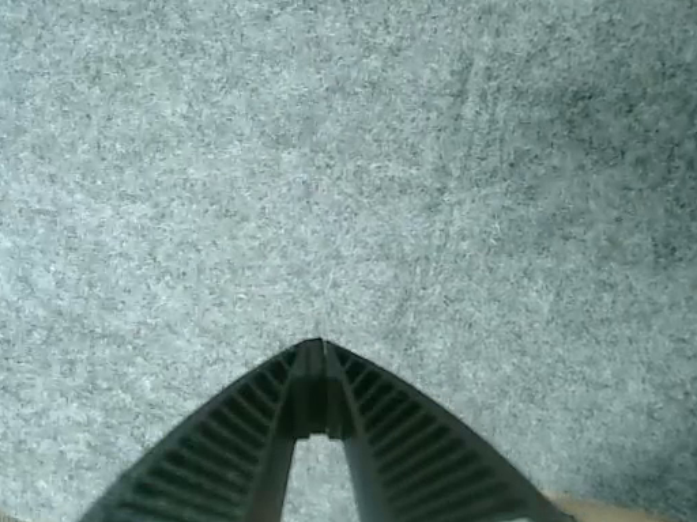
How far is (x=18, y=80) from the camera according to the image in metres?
0.252

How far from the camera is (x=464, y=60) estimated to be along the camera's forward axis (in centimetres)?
22.5

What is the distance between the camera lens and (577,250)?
22.9 cm

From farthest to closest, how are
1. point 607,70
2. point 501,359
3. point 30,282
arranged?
point 30,282
point 501,359
point 607,70

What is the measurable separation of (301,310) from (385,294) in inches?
1.39

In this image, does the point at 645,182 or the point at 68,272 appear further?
the point at 68,272

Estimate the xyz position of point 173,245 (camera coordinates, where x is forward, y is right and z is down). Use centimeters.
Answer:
(25.3, -7.2, -0.6)

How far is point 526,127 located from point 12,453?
0.852 ft

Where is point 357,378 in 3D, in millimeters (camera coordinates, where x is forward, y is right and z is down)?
(118, 2, 23)

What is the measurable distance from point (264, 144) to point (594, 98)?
124mm

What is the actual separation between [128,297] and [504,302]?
154 mm

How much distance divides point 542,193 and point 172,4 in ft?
0.521

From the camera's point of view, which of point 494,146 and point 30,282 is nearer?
point 494,146

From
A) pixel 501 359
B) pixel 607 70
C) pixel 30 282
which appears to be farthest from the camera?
pixel 30 282

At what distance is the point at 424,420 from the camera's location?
0.335 ft

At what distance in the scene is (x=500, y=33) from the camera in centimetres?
22.1

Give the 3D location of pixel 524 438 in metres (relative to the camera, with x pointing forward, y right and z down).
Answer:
(0.243, 0.070, 0.070)

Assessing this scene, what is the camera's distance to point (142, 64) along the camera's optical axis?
243mm

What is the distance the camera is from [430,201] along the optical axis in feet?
0.769

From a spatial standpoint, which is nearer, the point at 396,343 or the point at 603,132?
the point at 603,132

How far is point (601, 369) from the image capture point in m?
0.235

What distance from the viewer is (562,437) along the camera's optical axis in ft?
0.790

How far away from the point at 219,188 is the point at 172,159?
0.022 m
